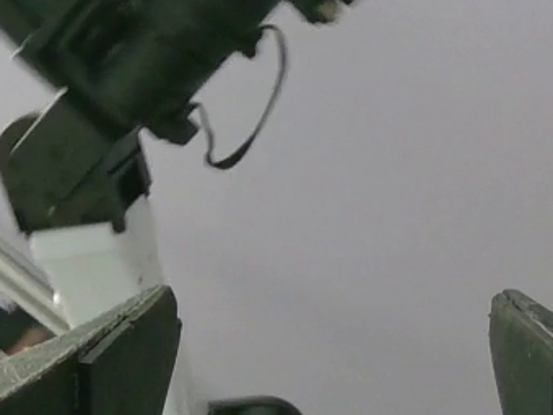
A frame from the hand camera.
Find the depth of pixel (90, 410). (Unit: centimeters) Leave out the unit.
10.2
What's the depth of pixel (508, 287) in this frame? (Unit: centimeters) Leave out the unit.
69.4
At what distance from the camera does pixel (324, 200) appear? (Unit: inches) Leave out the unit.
26.9
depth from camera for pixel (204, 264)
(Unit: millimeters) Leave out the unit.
726
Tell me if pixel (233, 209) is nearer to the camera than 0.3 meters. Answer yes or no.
No
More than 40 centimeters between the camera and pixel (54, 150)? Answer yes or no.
No
